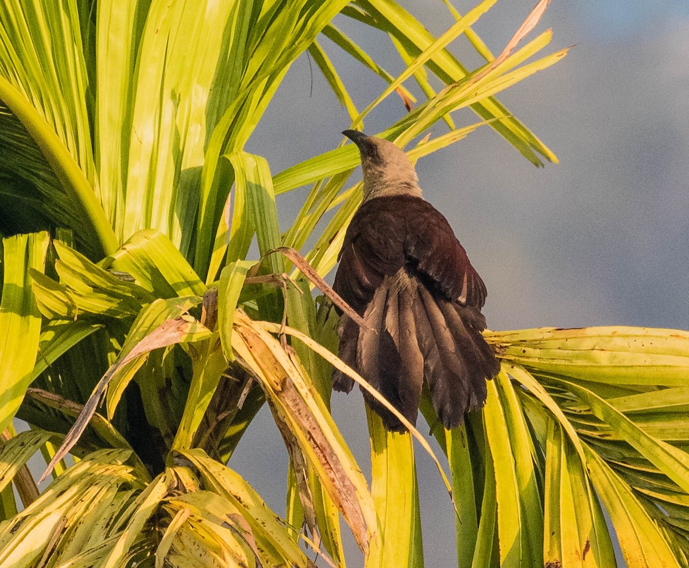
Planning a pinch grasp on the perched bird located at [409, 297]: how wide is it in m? Approximately 0.17 m
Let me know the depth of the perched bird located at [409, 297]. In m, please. Approximately 1.35 m
